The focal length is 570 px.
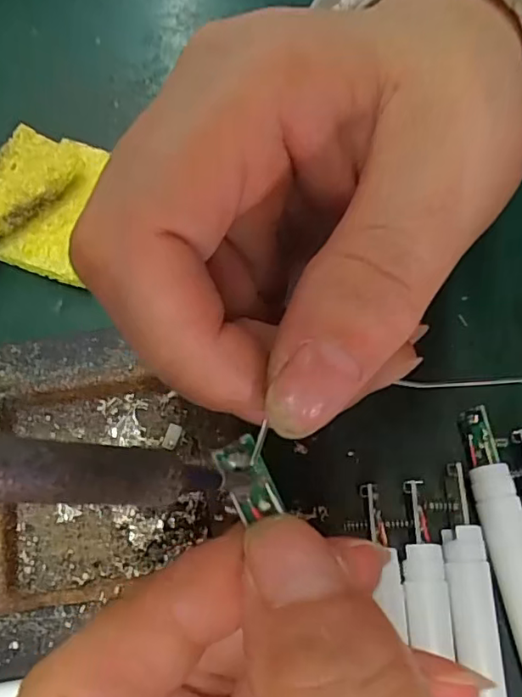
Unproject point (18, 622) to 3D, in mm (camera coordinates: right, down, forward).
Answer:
(-67, 75, 139)

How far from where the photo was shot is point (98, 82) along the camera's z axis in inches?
9.69

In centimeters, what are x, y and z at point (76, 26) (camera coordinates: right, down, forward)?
(-8.1, -13.5, 26.1)

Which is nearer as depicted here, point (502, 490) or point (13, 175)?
point (502, 490)

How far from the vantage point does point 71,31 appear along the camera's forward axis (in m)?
0.258

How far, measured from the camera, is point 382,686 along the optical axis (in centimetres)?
5.8

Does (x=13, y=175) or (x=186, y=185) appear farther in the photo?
(x=13, y=175)

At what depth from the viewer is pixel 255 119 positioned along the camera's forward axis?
98 mm

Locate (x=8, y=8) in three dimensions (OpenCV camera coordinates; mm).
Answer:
(-112, -145, 263)

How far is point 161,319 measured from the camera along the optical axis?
88 millimetres

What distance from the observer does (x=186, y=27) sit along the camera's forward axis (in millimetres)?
260

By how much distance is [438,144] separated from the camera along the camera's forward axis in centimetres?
10.2

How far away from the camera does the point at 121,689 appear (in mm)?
72

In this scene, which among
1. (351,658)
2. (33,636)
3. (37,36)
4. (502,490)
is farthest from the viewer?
(37,36)

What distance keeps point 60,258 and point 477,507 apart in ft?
0.518

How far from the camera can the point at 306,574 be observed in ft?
0.246

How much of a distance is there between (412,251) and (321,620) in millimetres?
59

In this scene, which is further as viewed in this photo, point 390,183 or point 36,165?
point 36,165

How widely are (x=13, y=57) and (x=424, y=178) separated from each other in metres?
0.220

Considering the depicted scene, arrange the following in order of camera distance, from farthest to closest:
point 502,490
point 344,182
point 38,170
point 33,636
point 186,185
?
point 38,170, point 502,490, point 33,636, point 344,182, point 186,185

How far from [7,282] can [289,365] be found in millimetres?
148

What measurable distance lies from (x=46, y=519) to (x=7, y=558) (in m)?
0.017

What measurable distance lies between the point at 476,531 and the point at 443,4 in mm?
129
